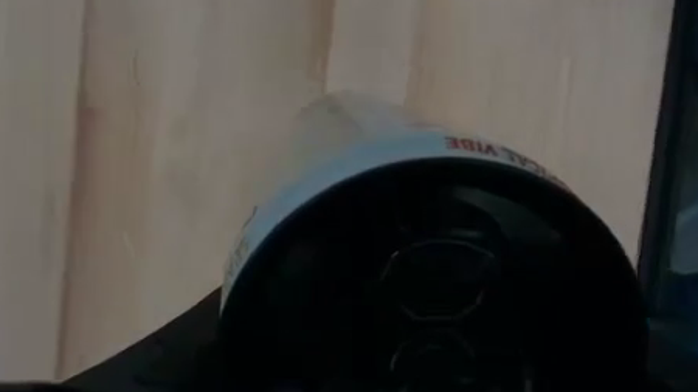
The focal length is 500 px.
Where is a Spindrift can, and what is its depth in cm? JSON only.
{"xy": [433, 329], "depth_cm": 6.8}
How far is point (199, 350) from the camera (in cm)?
7.0
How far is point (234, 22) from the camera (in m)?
0.284
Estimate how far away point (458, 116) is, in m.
0.292
